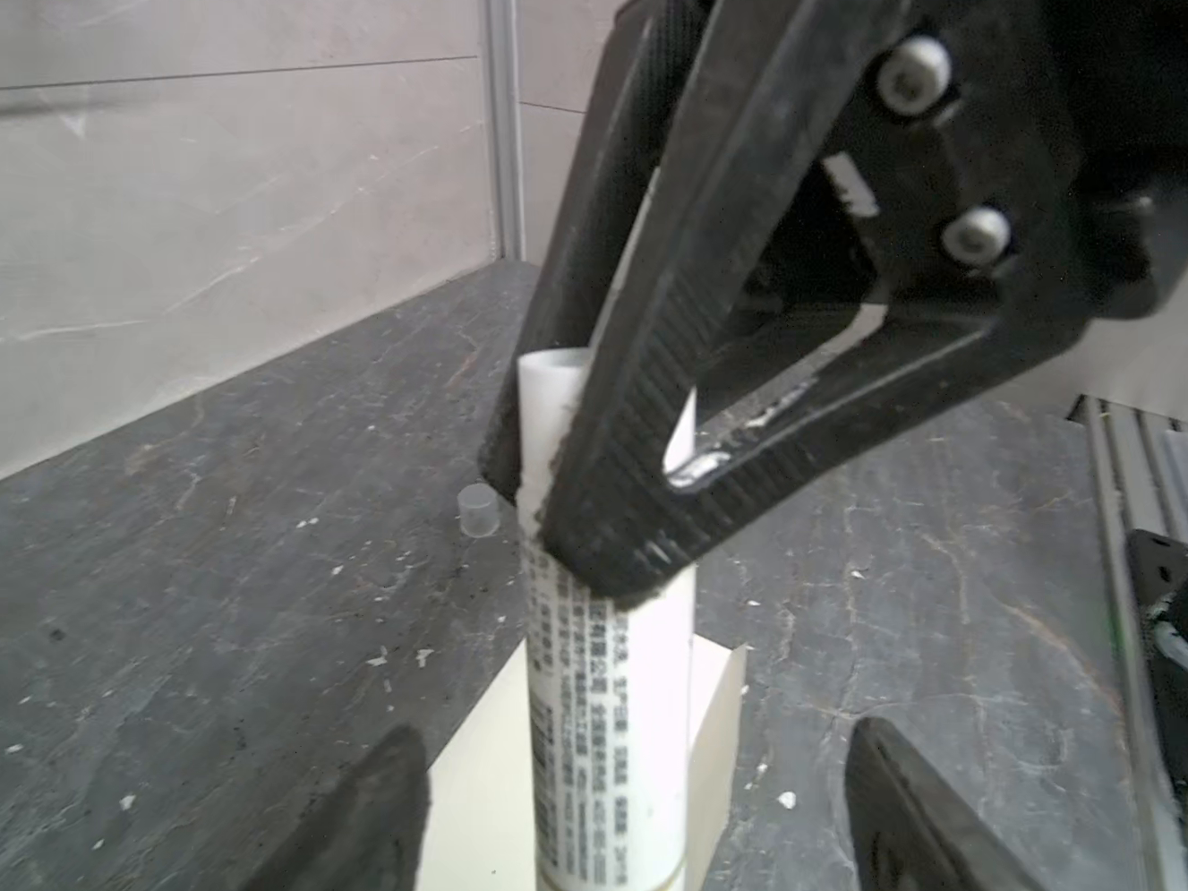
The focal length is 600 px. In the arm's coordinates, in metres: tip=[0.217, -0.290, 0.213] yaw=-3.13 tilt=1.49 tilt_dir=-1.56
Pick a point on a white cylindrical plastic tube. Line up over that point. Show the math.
White cylindrical plastic tube: at (603, 659)
Going straight down, the gripper lands at: (631, 770)
Error right in the picture: about -0.005 m
Error up in the picture: about -0.002 m
Picture right, in the arm's axes = (cos(yaw), sin(yaw)) = (cos(-3.13), sin(-3.13)) = (-1.000, -0.012)
Picture up, in the arm's axes = (-sin(yaw), cos(yaw)) = (0.012, -1.000)
Move = error right * picture right + error up * picture up = -0.005 * (-1.000, -0.012) + (-0.002) * (0.012, -1.000) = (0.005, 0.002) m
New position = tip + move = (0.217, -0.290) + (0.005, 0.002) = (0.222, -0.288) m
Distance to move = sqrt(0.005^2 + 0.002^2) = 0.005 m
Lined up already (within 0.02 m)? 0.005 < 0.02, so yes
